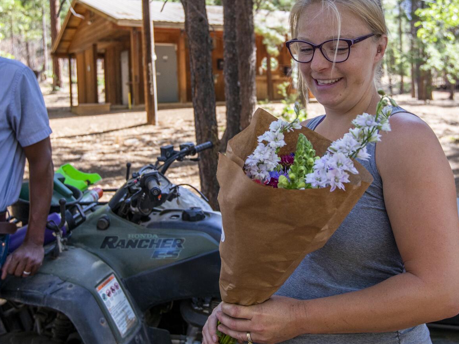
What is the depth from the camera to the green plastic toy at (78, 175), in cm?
296.1
